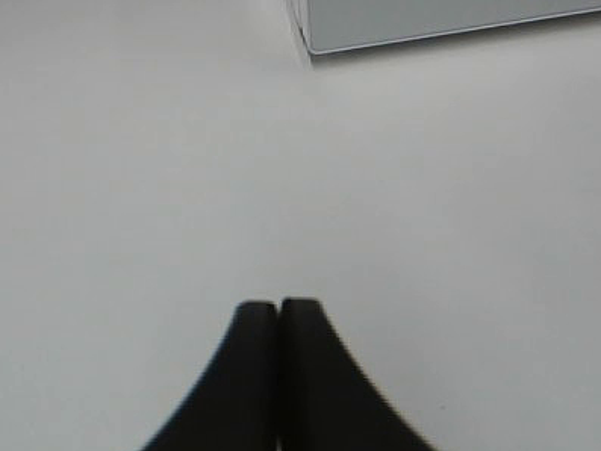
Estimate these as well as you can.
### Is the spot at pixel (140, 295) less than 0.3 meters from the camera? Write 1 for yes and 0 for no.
0

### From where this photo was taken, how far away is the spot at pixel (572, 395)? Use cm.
38.0 centimeters.

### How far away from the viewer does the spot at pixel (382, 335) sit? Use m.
0.406 meters.

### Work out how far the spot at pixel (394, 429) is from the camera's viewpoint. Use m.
0.083 meters.

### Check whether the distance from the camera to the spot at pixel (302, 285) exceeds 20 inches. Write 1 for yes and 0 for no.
0

